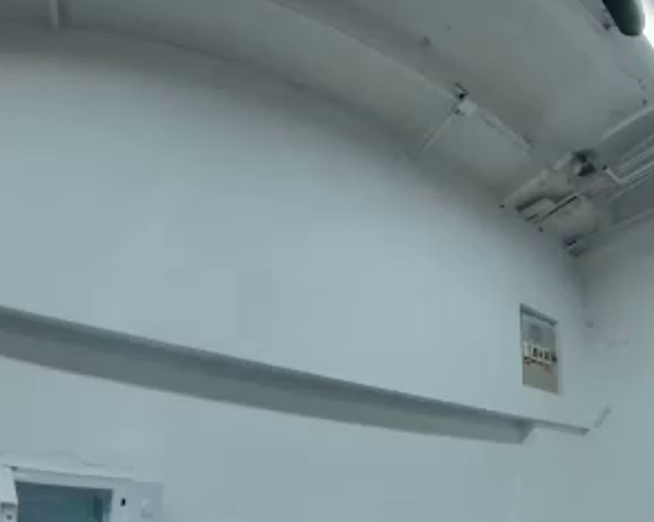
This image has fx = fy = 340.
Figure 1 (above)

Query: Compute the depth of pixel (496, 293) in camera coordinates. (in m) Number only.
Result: 1.93
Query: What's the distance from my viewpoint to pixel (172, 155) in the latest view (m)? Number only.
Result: 1.53
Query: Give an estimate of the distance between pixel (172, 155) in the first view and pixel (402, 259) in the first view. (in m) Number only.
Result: 1.18
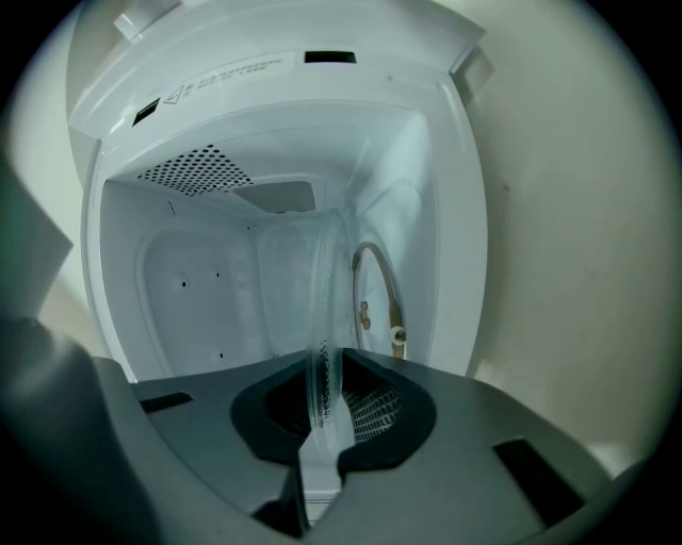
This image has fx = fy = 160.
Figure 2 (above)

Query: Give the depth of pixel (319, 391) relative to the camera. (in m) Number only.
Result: 0.08
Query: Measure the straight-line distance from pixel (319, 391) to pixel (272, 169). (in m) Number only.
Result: 0.14
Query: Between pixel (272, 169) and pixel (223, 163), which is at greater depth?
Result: pixel (272, 169)
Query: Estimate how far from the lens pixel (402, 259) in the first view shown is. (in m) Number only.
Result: 1.73
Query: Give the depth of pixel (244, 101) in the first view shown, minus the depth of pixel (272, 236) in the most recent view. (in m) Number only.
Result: 1.57
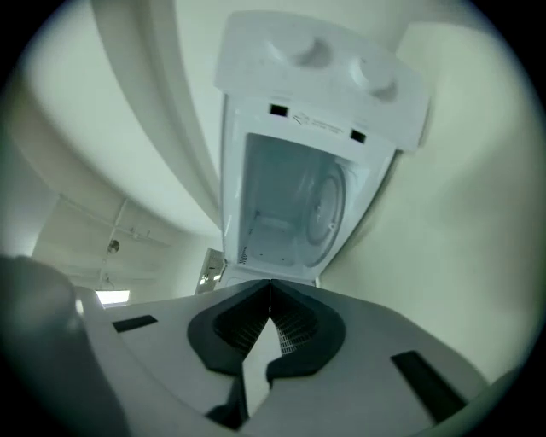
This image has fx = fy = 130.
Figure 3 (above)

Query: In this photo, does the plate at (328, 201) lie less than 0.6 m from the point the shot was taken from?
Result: yes
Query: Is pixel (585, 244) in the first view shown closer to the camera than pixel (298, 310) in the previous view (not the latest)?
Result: no
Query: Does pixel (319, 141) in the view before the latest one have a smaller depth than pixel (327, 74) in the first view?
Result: yes
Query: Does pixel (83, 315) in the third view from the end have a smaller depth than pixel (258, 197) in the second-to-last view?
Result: no
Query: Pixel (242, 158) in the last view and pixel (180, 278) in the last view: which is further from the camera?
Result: pixel (180, 278) in the last view
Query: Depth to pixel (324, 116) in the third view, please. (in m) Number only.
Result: 0.12
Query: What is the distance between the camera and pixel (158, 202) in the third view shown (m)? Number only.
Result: 1.11
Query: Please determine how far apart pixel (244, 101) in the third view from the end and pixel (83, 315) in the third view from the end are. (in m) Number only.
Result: 1.31
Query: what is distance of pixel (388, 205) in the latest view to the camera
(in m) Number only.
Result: 0.16
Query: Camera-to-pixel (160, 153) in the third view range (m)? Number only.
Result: 0.44
